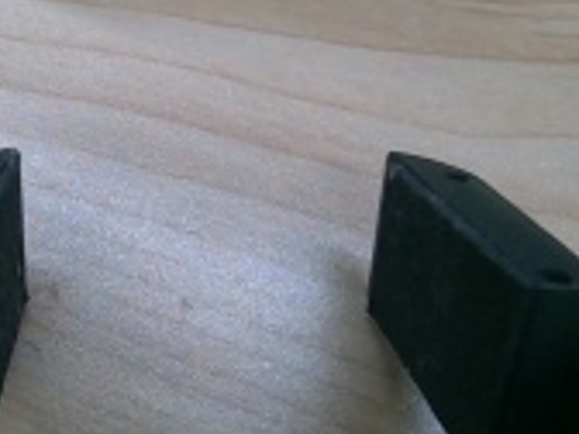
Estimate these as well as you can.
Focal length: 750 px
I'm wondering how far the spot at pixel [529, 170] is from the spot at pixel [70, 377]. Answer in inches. Around 3 in.
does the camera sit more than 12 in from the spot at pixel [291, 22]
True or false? false
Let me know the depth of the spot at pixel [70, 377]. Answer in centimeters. The depth is 10 cm.
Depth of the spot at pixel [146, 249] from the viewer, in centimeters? Its depth is about 11 cm.
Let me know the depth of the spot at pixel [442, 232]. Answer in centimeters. Depth: 8 cm.
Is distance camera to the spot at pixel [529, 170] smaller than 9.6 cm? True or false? false
